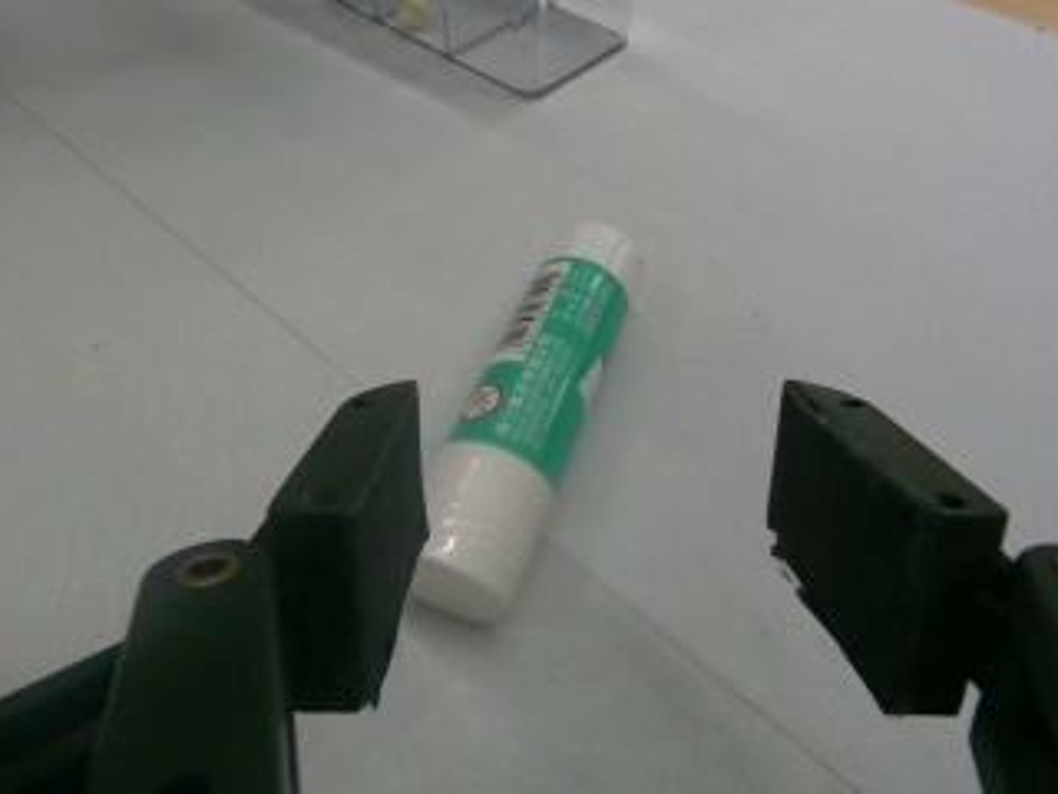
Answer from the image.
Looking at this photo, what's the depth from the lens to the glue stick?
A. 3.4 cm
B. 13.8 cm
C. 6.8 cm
B.
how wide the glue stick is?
2.3 cm
